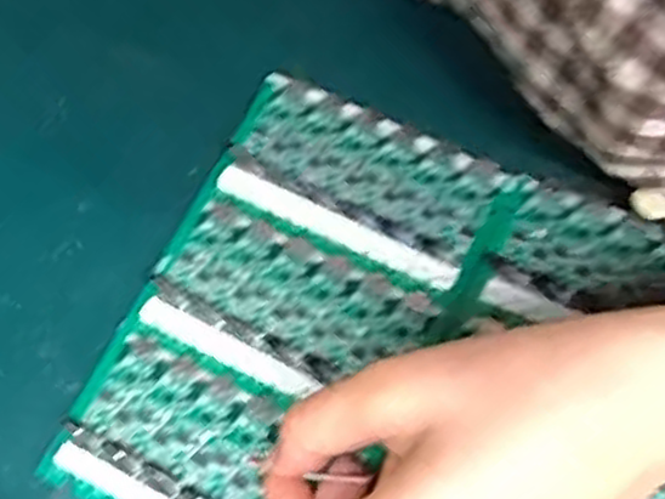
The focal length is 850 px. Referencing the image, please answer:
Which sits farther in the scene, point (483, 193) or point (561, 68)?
point (483, 193)

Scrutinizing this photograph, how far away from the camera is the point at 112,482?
290 millimetres

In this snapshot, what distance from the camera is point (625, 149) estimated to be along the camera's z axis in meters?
0.309

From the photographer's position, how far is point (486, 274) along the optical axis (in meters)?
0.343

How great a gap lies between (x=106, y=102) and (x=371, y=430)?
186 mm

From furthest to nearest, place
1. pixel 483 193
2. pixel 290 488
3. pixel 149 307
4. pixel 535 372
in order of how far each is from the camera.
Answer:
pixel 483 193
pixel 149 307
pixel 290 488
pixel 535 372

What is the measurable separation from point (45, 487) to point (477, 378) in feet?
0.506

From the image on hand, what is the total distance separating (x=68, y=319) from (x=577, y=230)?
19.7 cm

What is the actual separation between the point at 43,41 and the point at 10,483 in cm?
19.2

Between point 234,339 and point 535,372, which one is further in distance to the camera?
point 234,339

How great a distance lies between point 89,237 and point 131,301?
0.035 meters

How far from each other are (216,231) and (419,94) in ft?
0.336

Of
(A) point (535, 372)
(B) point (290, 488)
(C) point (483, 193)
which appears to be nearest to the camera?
(A) point (535, 372)

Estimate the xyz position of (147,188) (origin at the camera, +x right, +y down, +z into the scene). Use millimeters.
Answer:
(-76, -25, 347)

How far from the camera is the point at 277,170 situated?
0.351m

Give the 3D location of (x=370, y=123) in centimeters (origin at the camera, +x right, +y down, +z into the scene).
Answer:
(1.3, -5.0, 36.5)

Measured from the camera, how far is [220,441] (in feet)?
0.999

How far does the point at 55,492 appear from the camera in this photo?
0.289 m

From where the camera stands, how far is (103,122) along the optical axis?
35.7cm

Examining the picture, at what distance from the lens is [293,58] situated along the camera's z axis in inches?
14.82

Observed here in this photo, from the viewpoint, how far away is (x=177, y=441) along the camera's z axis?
0.302 meters

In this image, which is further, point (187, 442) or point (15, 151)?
point (15, 151)

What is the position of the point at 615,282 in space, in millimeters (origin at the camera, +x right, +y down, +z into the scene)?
(100, 14, 349)
